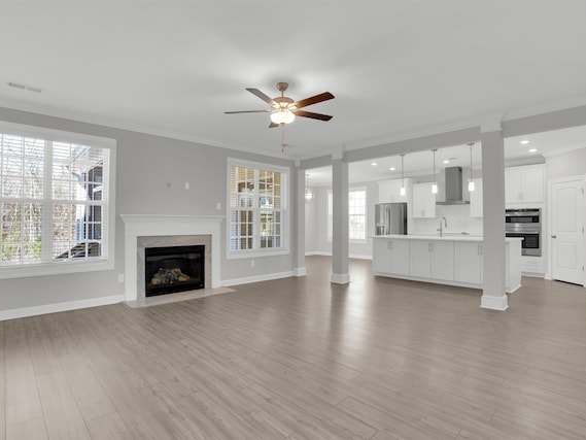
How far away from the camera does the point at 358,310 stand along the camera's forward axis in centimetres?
456

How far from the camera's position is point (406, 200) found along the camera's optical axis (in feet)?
31.8

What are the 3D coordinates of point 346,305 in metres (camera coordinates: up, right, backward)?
(-1.29, 0.80, -4.84)

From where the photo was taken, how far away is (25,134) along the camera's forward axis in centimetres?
419

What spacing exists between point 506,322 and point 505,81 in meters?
2.87

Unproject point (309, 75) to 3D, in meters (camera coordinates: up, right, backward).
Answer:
(1.51, 0.17, -3.35)

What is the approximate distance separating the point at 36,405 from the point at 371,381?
7.80 feet

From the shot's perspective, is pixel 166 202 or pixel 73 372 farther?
pixel 166 202

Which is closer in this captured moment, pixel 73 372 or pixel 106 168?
pixel 73 372

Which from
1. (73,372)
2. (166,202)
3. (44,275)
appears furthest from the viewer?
(166,202)

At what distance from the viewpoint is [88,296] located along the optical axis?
4631mm

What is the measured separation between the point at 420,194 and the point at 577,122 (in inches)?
212

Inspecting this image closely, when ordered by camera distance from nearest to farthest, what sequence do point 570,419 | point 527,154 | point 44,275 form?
point 570,419
point 44,275
point 527,154

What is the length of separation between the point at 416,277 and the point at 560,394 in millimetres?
4572

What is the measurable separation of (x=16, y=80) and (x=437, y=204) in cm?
892

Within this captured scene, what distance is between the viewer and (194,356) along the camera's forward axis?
9.78 ft

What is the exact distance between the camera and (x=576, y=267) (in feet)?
21.0

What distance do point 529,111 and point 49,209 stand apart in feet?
21.9

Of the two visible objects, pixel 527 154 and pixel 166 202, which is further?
pixel 527 154

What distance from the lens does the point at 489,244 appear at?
468 centimetres

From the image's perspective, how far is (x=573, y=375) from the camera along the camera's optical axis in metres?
2.63

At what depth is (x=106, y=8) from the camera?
2325 millimetres

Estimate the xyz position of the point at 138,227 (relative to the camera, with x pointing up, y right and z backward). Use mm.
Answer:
(-116, -2472, -5080)
